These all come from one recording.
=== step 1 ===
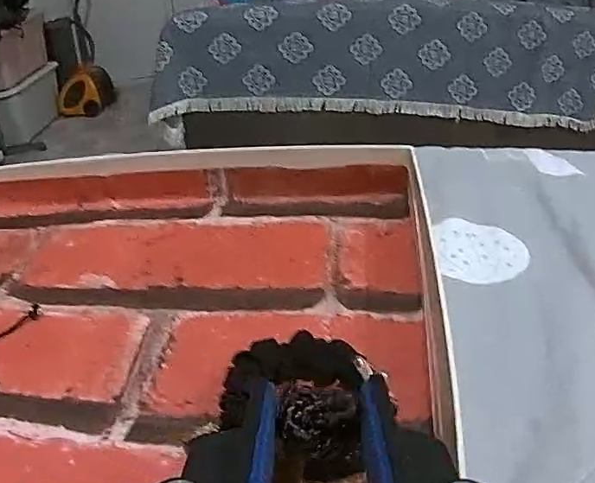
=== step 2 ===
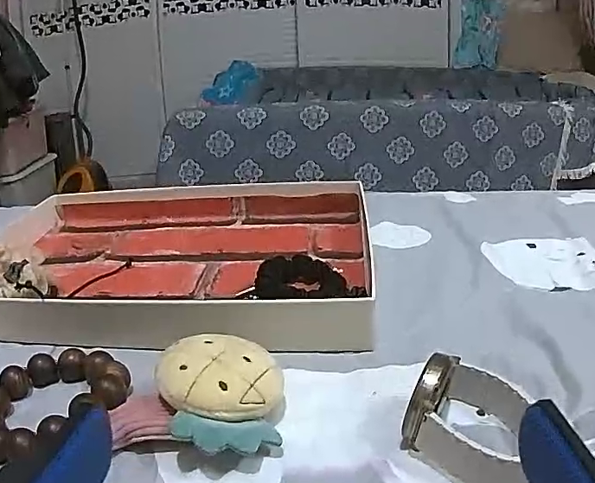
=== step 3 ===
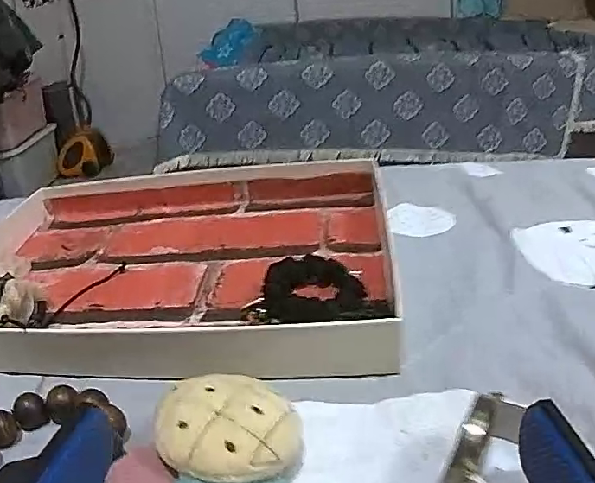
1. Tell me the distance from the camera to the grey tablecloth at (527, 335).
27.4 cm
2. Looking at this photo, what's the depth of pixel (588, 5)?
296.4 cm
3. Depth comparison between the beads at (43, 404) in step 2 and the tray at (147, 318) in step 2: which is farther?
the tray
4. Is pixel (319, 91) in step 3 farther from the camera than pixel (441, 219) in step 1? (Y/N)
Y
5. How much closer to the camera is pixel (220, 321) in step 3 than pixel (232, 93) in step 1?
104.5 cm
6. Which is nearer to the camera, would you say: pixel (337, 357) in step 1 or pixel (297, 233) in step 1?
pixel (337, 357) in step 1
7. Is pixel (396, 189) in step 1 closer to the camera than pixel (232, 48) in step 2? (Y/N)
Y
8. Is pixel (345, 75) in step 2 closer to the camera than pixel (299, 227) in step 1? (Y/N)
N
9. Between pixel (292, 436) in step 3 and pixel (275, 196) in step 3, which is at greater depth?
pixel (275, 196) in step 3
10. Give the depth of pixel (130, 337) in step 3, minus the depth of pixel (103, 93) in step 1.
-267.1 cm
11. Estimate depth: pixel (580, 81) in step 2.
285.4 cm
